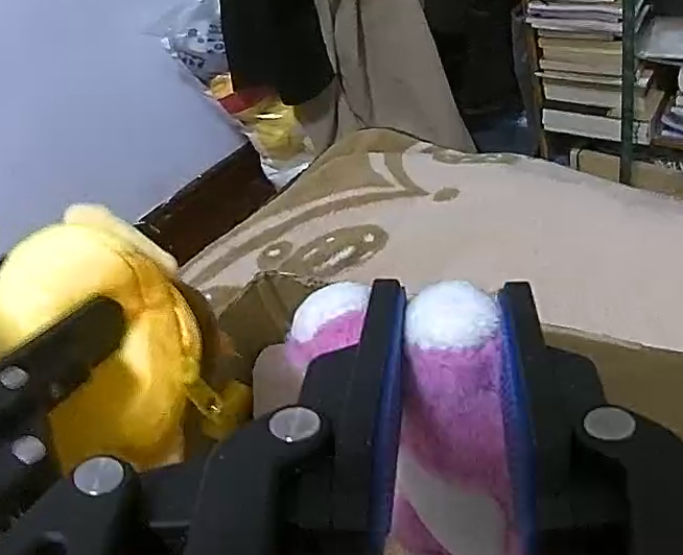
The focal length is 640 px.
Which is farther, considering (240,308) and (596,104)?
(596,104)

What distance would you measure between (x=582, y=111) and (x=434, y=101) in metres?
0.265

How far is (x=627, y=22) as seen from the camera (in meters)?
0.829

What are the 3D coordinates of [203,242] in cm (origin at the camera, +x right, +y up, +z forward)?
(-30.6, 6.9, 140.4)

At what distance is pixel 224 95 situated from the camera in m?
1.152

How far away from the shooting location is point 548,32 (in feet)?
3.156

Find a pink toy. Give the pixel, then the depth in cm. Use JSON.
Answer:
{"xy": [464, 447], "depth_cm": 10.9}

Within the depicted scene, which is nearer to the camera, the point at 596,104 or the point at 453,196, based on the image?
the point at 453,196

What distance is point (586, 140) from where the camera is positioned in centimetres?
108.1

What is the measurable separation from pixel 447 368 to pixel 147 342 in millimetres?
106

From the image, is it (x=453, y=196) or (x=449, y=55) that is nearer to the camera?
(x=453, y=196)

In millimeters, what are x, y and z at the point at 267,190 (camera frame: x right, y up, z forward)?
(-169, 195, 1462)

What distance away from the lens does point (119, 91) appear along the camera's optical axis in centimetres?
116.6

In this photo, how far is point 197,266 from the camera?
58.3 centimetres

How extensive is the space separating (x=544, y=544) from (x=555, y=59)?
3.482 ft

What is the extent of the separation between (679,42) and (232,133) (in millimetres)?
932

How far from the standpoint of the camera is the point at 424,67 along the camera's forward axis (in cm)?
108.2

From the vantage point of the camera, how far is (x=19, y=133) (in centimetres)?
106.9

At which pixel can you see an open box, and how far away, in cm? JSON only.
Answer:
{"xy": [673, 400], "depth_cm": 25.0}
